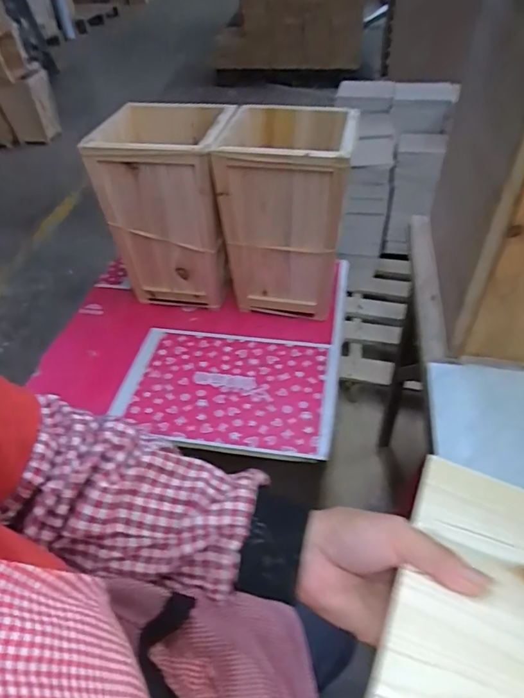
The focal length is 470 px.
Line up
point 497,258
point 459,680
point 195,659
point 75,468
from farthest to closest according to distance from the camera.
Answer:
point 497,258, point 195,659, point 75,468, point 459,680

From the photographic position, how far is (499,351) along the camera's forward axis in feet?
1.864

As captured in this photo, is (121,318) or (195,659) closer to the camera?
(195,659)

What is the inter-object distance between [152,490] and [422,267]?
23.19 inches

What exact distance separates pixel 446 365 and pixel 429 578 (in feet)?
1.070

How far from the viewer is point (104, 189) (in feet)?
2.981

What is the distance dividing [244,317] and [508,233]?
671 millimetres

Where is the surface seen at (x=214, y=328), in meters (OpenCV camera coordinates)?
(-0.107, -0.047, 1.063)

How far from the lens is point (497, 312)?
21.14 inches

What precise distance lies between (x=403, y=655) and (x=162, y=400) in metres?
0.710

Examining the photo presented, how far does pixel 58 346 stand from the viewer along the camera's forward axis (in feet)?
3.412

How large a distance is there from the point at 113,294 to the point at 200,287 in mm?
243

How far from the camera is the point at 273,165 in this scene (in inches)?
32.08

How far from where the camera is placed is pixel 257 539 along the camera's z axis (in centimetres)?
31.9

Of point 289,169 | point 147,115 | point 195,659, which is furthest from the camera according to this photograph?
point 147,115

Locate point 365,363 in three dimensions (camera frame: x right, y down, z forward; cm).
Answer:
(31.3, 4.4, 144.0)

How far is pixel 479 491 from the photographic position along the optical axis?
14.99 inches

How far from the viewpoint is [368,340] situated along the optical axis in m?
1.507

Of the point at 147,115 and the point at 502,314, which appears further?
the point at 147,115

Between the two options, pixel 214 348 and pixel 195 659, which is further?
pixel 214 348

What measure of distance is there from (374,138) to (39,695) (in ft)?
5.457

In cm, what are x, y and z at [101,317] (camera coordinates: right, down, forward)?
(-38.0, -7.4, 112.4)

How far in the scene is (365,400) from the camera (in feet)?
4.772
